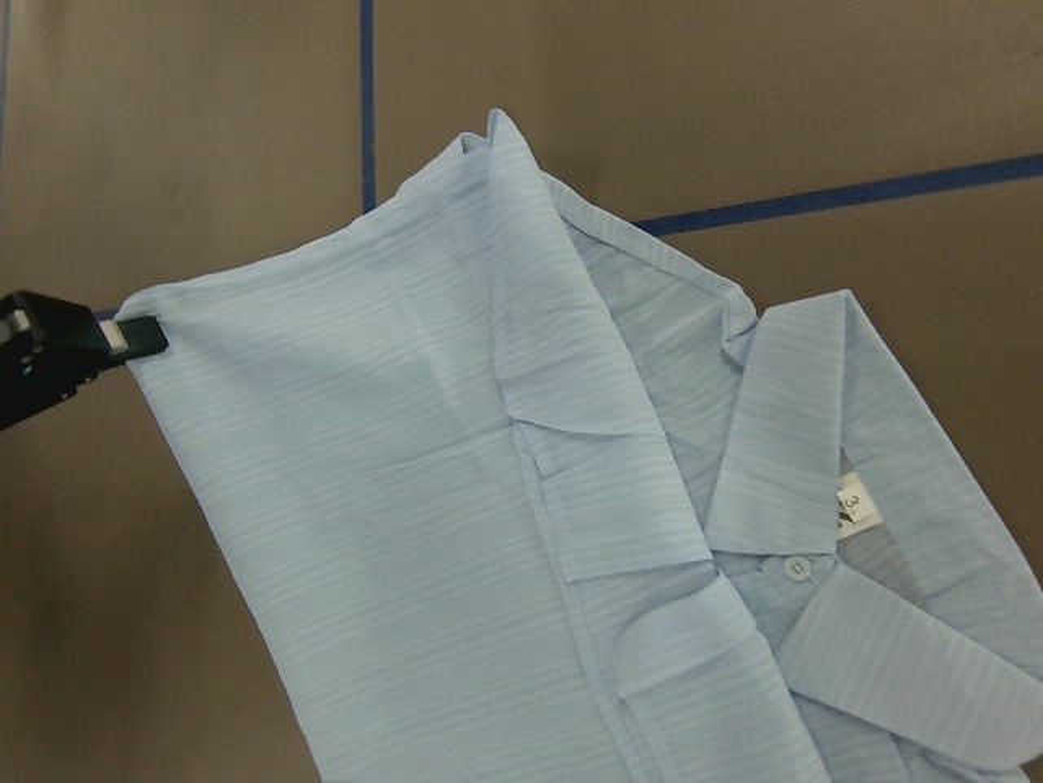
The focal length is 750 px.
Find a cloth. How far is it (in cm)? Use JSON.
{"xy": [462, 424], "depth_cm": 39.8}
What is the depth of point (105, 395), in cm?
55.8
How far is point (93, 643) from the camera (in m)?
0.537
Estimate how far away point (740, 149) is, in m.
0.382
